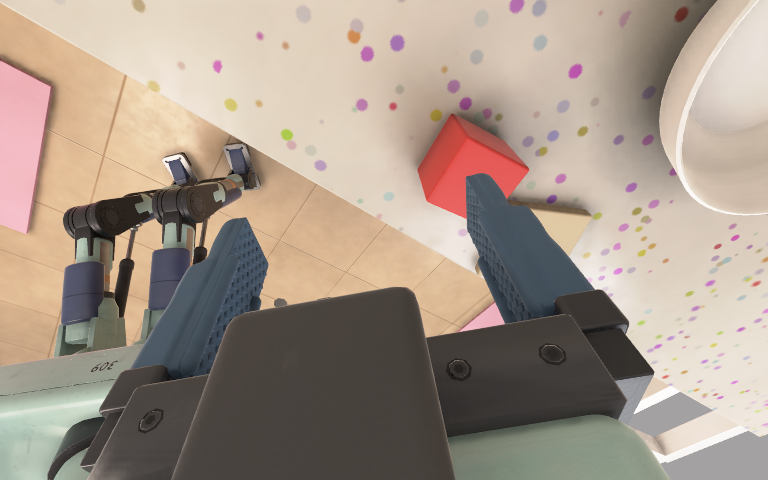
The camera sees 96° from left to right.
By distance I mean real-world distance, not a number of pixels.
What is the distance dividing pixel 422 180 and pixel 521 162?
0.212ft

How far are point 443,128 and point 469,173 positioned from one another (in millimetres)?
46

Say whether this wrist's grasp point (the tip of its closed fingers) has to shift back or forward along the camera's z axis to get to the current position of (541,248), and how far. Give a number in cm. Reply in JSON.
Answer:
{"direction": "back", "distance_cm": 5.5}

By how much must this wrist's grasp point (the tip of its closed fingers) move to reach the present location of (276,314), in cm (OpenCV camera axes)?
(-0.7, 2.0, -10.2)

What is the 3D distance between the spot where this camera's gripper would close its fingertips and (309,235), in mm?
1202

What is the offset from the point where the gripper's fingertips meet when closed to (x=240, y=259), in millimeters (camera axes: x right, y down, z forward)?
(-46, 15, -21)

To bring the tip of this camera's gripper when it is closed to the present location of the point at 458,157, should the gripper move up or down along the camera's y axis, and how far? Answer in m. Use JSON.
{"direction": "up", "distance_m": 0.041}

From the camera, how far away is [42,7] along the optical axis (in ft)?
0.636

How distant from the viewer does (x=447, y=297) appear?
5.145ft

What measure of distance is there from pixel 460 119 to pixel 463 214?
0.208 ft

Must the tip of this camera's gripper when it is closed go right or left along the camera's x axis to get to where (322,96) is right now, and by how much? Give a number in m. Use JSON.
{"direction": "left", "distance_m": 0.030}

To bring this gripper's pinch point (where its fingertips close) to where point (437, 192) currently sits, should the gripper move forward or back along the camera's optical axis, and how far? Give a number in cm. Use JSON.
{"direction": "forward", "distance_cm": 6.4}

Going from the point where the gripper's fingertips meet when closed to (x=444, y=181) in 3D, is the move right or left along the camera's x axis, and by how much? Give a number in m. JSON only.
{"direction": "right", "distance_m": 0.048}

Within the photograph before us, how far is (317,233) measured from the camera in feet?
4.346

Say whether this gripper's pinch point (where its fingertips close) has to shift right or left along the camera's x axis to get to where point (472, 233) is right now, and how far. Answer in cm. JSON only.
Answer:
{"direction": "right", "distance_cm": 4.8}

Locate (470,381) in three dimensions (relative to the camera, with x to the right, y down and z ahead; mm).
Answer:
(16, 26, 64)

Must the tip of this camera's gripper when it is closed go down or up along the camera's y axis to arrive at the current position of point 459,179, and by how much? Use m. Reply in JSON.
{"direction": "up", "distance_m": 0.030}

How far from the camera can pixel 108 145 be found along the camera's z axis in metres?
1.087

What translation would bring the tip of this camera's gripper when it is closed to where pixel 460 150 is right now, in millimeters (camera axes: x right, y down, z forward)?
(55, -45, 48)

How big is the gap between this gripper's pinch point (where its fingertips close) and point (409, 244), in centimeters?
122.7
